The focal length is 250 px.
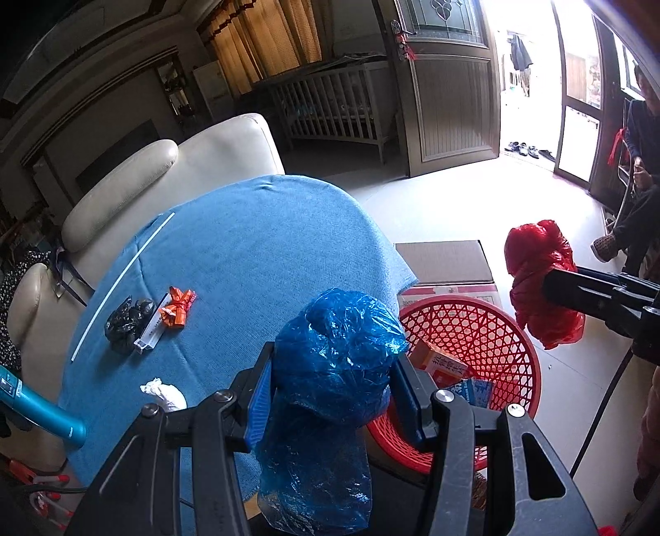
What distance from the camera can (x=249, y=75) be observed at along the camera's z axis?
2.690 meters

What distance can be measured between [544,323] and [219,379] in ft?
1.096

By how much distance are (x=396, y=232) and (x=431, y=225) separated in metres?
0.207

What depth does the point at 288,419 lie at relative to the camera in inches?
4.12

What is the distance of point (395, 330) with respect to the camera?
106 mm

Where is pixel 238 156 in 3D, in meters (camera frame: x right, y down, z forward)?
(-0.332, -0.457, 0.795)

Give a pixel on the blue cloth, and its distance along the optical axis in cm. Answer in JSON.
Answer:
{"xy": [256, 256], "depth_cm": 42.4}

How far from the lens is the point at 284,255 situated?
405 millimetres

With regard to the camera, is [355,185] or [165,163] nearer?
[165,163]

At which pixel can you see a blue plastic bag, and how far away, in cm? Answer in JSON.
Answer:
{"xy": [330, 371], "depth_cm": 9.4}

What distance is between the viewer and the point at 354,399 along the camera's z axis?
0.092 metres

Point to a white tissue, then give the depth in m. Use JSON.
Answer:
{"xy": [163, 394], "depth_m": 0.233}

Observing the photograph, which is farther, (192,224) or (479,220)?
(479,220)

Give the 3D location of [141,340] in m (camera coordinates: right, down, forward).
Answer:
(-0.321, 0.098, 0.336)

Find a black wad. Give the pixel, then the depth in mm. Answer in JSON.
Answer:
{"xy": [126, 322], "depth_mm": 339}

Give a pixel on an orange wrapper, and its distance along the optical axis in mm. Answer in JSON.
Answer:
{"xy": [180, 307], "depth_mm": 359}

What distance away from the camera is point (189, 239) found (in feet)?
1.768

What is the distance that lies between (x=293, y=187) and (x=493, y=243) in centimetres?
107.9

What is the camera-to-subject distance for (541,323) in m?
0.109

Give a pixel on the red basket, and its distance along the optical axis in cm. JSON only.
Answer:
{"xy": [507, 351], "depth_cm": 29.5}

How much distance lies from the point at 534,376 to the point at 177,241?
755mm

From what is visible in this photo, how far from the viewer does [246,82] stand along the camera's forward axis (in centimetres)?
283.3
